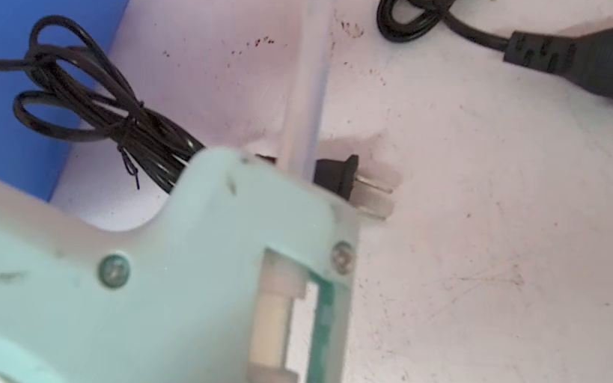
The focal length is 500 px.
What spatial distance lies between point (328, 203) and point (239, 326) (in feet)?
0.088

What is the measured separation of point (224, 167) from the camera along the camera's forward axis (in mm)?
92

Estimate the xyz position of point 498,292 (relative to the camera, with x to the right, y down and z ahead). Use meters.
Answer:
(0.066, 0.035, 0.196)

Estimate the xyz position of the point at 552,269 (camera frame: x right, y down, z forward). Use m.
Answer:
(0.082, 0.026, 0.192)

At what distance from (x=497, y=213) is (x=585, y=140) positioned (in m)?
0.036

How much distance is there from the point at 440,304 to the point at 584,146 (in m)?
0.071

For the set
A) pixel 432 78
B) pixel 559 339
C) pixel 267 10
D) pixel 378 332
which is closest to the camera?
pixel 559 339

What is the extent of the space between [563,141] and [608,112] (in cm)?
1.5

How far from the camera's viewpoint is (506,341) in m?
0.191

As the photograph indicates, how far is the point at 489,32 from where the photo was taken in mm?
224

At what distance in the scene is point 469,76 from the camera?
222 millimetres

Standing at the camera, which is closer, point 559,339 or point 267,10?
point 559,339

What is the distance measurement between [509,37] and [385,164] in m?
0.064

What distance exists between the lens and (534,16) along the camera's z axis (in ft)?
0.719

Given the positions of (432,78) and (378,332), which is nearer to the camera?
(378,332)

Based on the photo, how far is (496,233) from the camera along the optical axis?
20.2 cm

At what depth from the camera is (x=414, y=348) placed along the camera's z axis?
0.661ft

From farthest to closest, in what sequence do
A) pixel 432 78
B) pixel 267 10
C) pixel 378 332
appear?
pixel 267 10 > pixel 432 78 > pixel 378 332

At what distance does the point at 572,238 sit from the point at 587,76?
51 millimetres

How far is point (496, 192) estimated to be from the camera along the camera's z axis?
0.676 feet

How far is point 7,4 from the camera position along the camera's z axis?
242 mm

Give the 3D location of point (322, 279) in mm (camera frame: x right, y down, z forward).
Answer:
(2, 15, 93)
